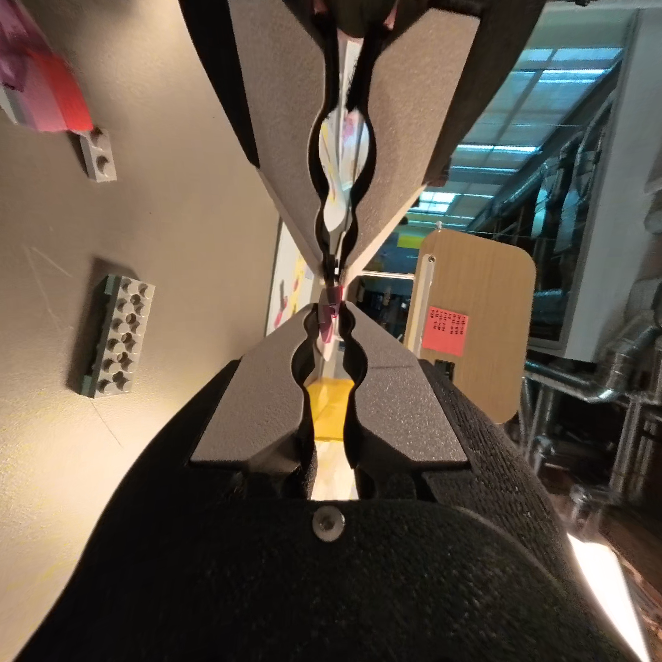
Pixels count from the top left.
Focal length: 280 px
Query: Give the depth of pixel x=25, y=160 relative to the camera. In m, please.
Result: 0.080 m
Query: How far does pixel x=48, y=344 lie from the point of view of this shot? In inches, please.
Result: 3.7 in
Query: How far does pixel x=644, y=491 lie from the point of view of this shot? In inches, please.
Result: 92.5 in
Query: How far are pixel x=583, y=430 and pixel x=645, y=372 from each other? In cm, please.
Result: 98.9 cm
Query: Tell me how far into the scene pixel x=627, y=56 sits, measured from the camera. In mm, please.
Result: 2363 mm
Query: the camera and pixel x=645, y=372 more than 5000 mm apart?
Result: No
